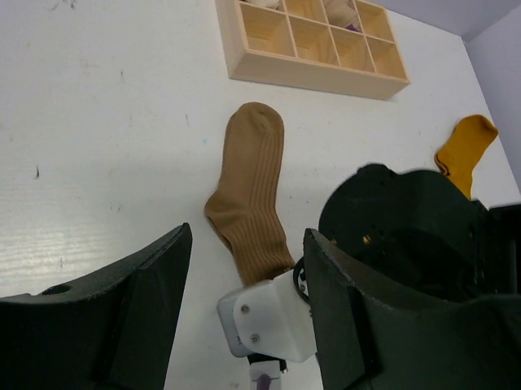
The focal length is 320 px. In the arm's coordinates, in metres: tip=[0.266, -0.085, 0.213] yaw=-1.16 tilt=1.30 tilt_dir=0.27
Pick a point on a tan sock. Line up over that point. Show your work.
Tan sock: pixel (249, 188)
Spot straight below the gripper: (165, 281)
Offset right in the image: about 0.085 m
Offset up in the image: about 0.116 m
Image right, in the arm's axes = (cos(yaw), sin(yaw)) = (cos(-1.16), sin(-1.16)) = (0.399, -0.917)
Image up, in the arm's axes = (-sin(yaw), cos(yaw)) = (0.917, 0.399)
Move = offset right * image right + offset up * image up = 0.085 * (0.399, -0.917) + 0.116 * (0.917, 0.399) = (0.140, -0.032) m
New position = tip + move = (0.266, -0.085) + (0.140, -0.032) = (0.406, -0.117) m
Distance to move = sqrt(0.140^2 + (-0.032)^2) = 0.144 m
Already lined up (within 0.02 m)? 0.144 >= 0.02, so no
